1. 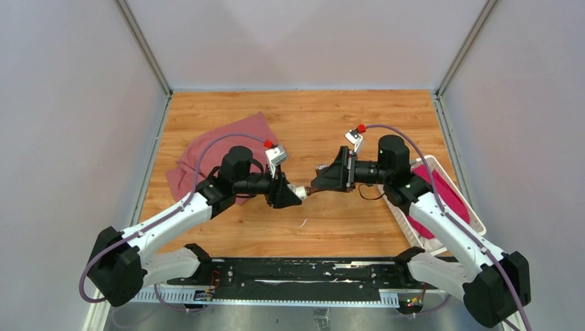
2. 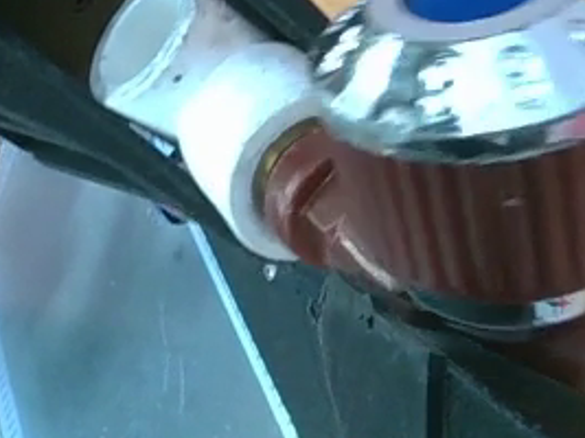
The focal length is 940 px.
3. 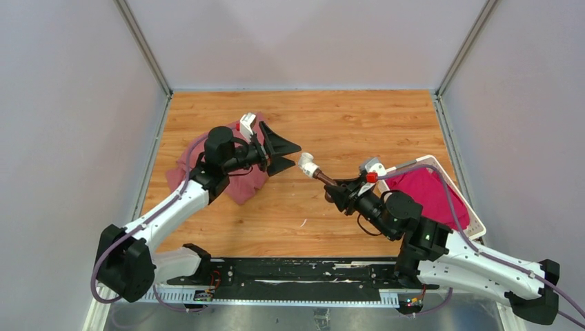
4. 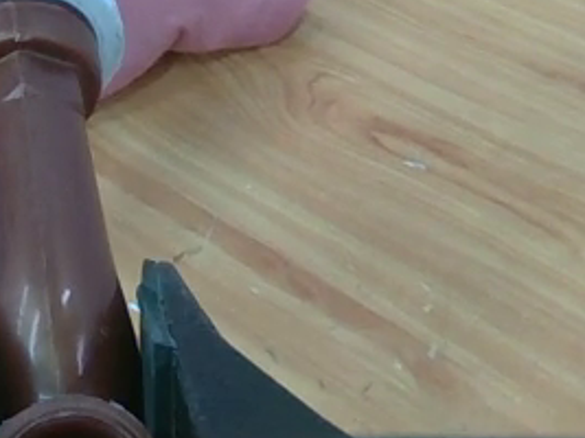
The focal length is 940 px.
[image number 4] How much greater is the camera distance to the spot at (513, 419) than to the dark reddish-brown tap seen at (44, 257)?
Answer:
28 cm
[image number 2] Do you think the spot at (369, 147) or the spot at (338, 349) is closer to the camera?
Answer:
the spot at (369, 147)
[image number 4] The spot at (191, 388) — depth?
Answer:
10 cm
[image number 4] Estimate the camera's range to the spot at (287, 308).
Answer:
43 cm
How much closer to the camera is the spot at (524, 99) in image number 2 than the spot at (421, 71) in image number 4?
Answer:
41 cm
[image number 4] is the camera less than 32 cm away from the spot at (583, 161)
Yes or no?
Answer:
no
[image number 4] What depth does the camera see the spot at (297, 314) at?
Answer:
43 cm
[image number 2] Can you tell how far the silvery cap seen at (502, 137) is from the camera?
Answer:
10 cm
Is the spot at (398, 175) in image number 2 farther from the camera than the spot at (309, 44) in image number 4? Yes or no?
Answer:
no
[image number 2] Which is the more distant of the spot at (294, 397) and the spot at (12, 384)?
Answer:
the spot at (12, 384)
